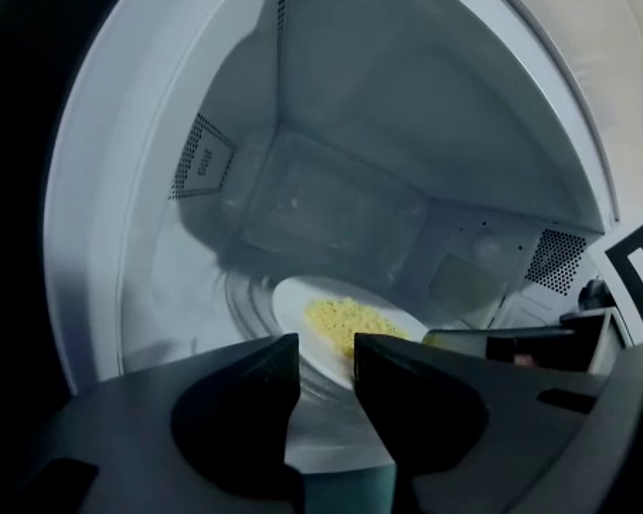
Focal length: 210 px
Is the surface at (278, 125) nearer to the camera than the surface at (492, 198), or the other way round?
surface at (492, 198)

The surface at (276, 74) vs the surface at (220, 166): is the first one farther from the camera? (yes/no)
no

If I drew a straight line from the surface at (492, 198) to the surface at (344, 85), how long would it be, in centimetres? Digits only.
20.4

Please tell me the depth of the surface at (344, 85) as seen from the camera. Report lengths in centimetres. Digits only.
11.7

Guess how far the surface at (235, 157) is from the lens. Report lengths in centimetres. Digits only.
21.4

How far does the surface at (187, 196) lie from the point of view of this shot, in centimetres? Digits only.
13.7

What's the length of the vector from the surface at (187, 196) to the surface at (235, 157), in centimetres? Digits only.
10.2

